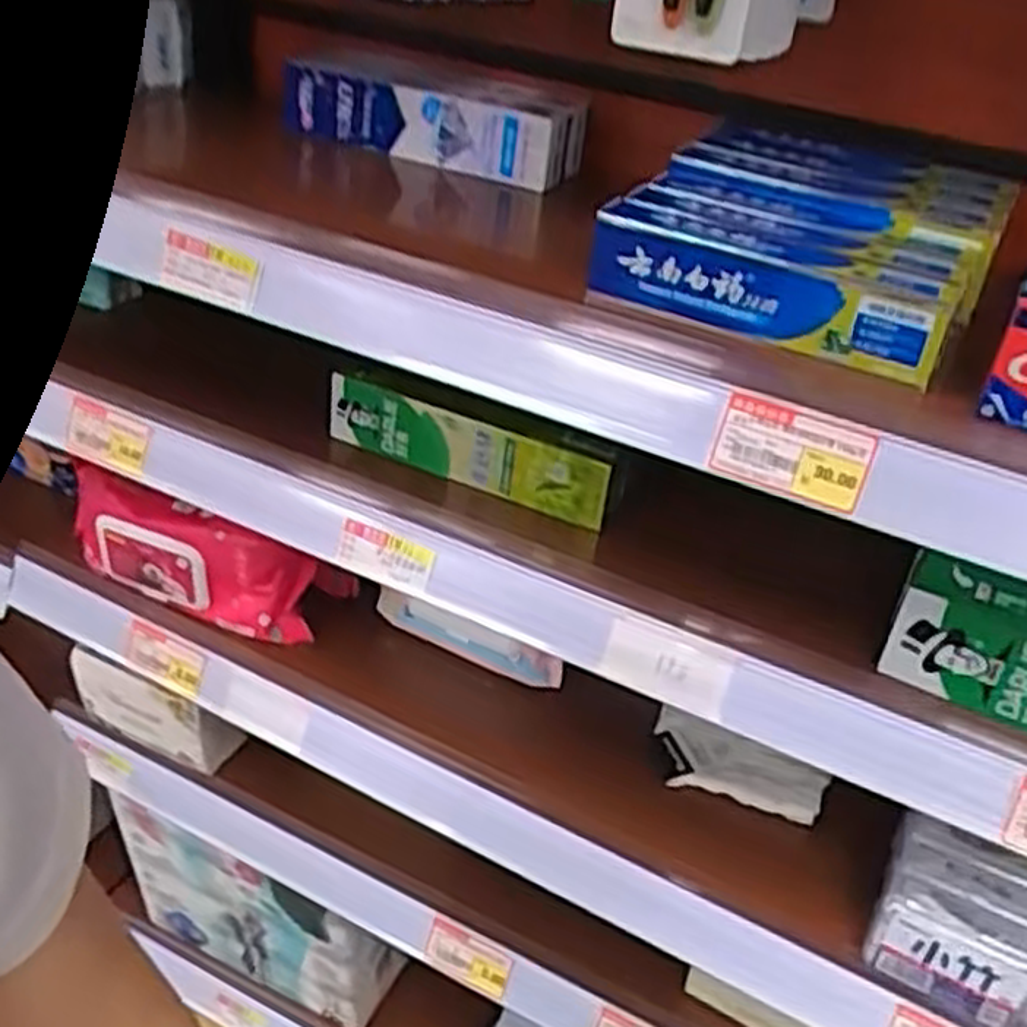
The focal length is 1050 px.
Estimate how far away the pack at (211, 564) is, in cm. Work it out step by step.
Edge pixels: (74, 529), (308, 626)
Physical size ~ 18.4 cm
Apparent size = sqrt((308 - 74)**2 + (626 - 529)**2) = 253 px
Distance = focal length * physical size / apparent size = 1050 * 18.4 / 253 = 76.4 cm
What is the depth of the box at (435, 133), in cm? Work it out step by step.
Edge pixels: (283, 78), (582, 153)
Physical size ~ 20.4 cm
Apparent size = sqrt((582 - 283)**2 + (153 - 78)**2) = 308 px
Distance = focal length * physical size / apparent size = 1050 * 20.4 / 308 = 69.5 cm
